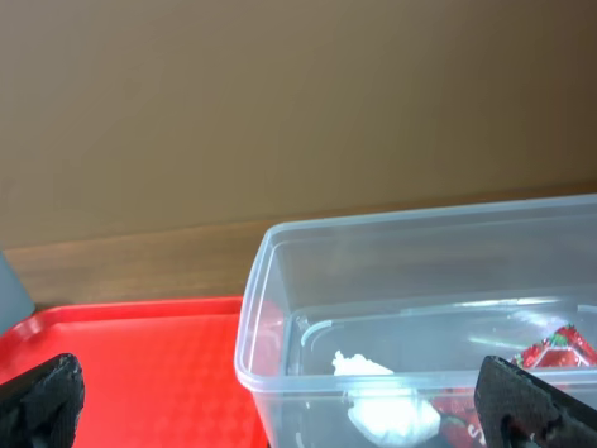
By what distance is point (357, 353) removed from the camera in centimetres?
34.6

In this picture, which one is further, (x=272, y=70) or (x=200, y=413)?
(x=272, y=70)

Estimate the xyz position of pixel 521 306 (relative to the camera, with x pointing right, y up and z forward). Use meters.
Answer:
(0.199, -0.074, 0.374)

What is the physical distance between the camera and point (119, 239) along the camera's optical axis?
62.5 centimetres

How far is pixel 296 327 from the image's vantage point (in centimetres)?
37.8

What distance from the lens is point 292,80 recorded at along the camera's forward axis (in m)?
0.548

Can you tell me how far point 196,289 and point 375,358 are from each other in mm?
226

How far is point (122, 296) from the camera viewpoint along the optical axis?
1.554 ft

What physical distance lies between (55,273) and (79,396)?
532 millimetres

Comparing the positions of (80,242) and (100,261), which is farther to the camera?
(80,242)

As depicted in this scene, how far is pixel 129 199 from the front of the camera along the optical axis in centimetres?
62.3

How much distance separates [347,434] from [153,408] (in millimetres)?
166

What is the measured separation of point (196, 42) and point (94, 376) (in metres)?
0.410

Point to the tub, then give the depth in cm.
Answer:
[459,301], 38.5 cm

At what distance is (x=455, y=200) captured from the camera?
23.93 inches

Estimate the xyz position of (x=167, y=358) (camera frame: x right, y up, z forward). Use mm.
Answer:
(-119, -123, 367)

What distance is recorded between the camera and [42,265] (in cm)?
57.2
